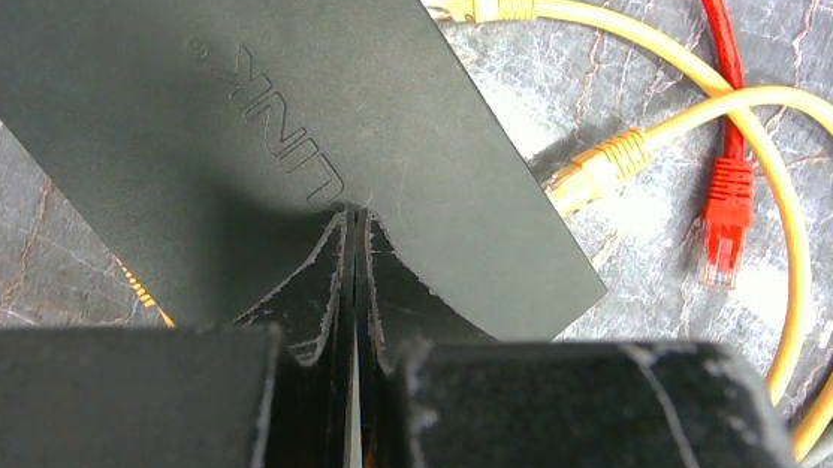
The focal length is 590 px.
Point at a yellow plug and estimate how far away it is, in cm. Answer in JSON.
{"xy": [595, 174], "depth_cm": 17.4}
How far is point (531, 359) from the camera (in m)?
0.033
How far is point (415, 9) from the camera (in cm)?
15.1
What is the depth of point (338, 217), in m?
0.145
